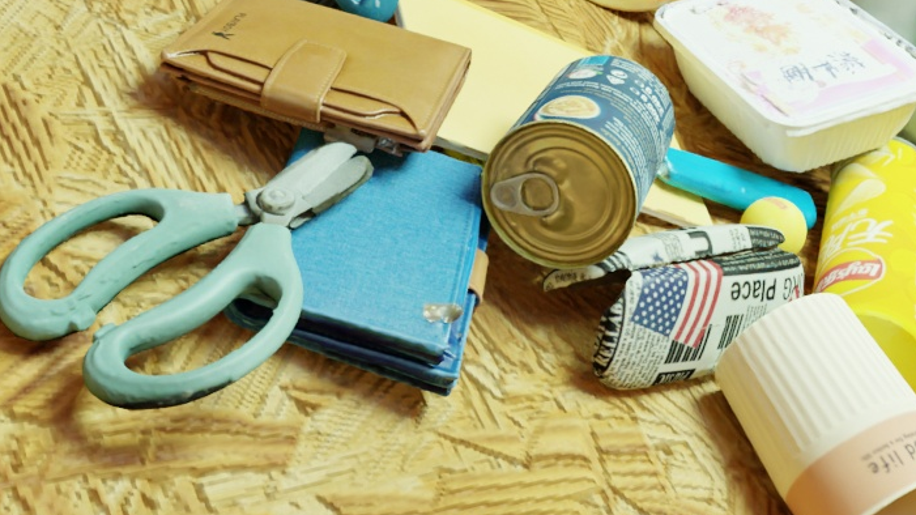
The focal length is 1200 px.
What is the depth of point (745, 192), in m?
0.74
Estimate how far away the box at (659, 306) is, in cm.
62.5
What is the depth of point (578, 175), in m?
0.57
